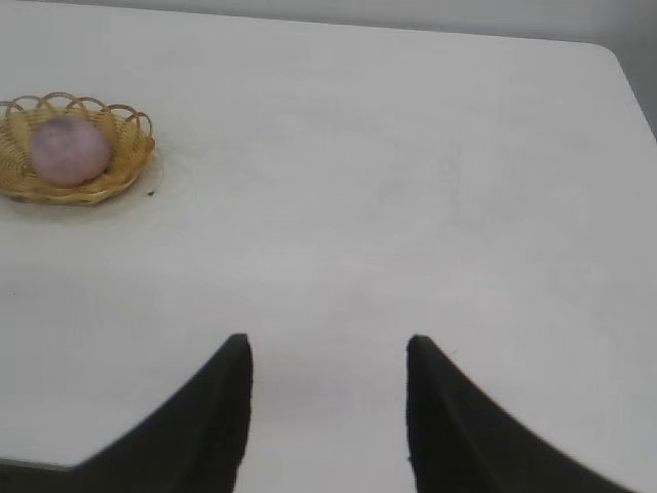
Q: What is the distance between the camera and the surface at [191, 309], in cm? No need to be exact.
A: ~38 cm
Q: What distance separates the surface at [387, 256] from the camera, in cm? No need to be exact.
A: ~41 cm
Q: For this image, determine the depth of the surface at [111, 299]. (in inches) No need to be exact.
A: ~15 in
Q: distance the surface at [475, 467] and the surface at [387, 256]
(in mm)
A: ~341 mm
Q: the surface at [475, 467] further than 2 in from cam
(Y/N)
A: Y
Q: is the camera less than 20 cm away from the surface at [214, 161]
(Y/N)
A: N
